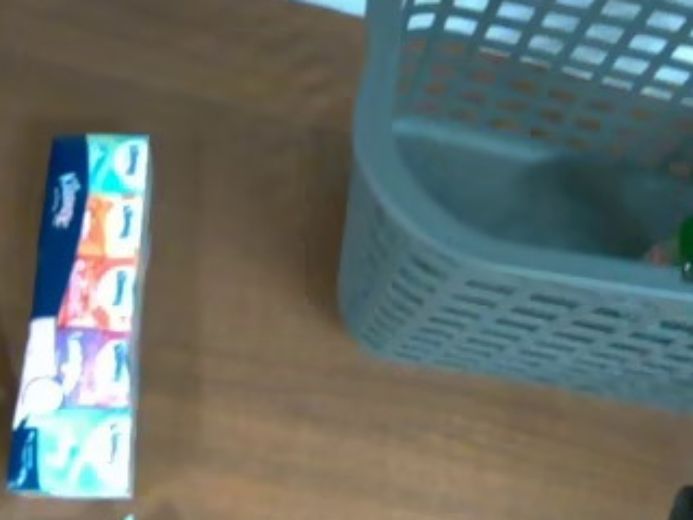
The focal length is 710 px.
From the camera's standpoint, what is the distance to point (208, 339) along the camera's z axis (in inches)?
21.54

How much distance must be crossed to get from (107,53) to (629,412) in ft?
1.847

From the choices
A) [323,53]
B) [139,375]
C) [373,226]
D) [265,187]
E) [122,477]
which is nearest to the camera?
[373,226]

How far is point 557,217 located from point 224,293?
0.308m

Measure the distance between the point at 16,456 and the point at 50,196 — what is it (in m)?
0.189

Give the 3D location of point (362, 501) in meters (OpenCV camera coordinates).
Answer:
(0.012, 0.180, 0.520)

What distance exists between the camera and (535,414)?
58.0 centimetres

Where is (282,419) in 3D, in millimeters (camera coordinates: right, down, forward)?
(-49, 122, 534)

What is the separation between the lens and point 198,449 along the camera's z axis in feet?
1.671

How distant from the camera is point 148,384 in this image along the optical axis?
522 mm

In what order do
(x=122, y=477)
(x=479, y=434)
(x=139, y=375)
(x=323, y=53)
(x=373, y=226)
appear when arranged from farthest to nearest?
(x=323, y=53) > (x=479, y=434) > (x=139, y=375) > (x=122, y=477) > (x=373, y=226)

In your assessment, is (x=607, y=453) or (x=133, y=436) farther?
(x=607, y=453)

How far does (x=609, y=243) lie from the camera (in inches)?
25.33

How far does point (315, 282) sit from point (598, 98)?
11.38 inches

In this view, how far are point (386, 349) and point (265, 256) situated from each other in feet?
0.441

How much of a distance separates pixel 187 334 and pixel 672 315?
1.133ft

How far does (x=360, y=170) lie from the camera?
31.5cm

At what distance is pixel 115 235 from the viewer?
507 mm

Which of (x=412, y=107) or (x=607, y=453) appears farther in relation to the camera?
(x=412, y=107)

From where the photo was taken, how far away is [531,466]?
56.0 centimetres

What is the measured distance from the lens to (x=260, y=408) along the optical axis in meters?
0.533

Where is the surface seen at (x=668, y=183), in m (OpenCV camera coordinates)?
(0.306, -0.073, 0.679)
